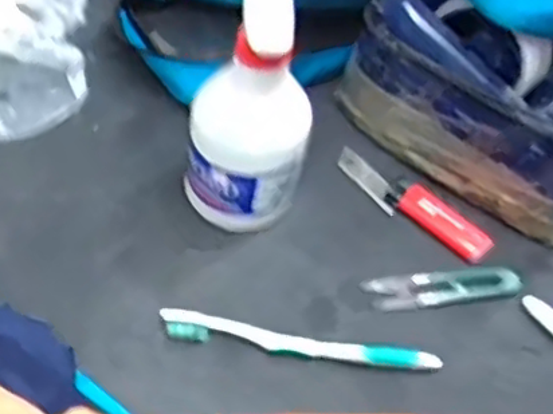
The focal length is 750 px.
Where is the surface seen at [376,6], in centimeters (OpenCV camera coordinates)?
(6.5, -13.9, 57.9)

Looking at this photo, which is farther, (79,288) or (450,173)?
(450,173)

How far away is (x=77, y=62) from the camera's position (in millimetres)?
613

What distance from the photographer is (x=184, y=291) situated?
51.4 cm

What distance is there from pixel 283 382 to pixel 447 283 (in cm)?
14.2

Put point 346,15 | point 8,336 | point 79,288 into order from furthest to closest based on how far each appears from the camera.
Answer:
point 346,15 → point 79,288 → point 8,336

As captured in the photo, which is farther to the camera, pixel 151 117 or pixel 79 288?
pixel 151 117

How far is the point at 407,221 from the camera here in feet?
1.925

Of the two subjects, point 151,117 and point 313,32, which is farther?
point 313,32

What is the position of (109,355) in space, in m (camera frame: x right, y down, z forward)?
(-0.110, 0.098, 0.482)

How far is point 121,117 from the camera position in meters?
0.602

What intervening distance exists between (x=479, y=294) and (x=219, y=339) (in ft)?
0.602

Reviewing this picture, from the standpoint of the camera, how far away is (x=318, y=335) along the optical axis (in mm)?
510

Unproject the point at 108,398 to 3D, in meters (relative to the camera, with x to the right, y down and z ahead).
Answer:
(-0.102, 0.117, 0.443)

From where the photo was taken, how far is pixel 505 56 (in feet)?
1.807

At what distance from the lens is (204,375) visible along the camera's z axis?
1.582ft

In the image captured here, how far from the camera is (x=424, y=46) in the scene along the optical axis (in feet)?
1.860

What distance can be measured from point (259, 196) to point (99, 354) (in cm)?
15.7

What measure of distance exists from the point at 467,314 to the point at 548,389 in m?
0.068

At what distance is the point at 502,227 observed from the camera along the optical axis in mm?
591

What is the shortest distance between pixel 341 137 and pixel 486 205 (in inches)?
4.71

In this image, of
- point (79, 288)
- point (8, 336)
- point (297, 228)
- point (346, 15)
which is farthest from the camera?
point (346, 15)

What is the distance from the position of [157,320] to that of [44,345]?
82 millimetres
